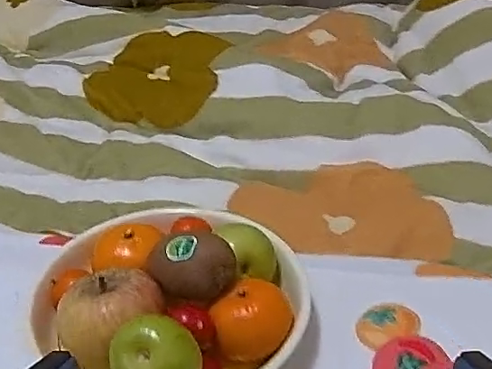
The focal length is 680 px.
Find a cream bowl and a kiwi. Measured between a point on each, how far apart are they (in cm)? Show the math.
Cream bowl: pixel (277, 355), depth: about 41.2 cm
Kiwi: pixel (193, 263), depth: about 42.6 cm
Offset in the image plane: about 7.7 cm
Depth offset = 42.6 - 41.2 = 1.4 cm
Distance = sqrt(offset in the image plane^2 + depth offset^2) = sqrt(7.7^2 + 1.4^2) = 7.8 cm
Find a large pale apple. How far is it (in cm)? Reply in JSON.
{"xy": [107, 311], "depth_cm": 40.1}
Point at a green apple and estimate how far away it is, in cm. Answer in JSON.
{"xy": [154, 358], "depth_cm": 36.5}
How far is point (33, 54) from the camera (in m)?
1.302
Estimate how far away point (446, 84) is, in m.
1.131
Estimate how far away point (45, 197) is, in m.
0.934
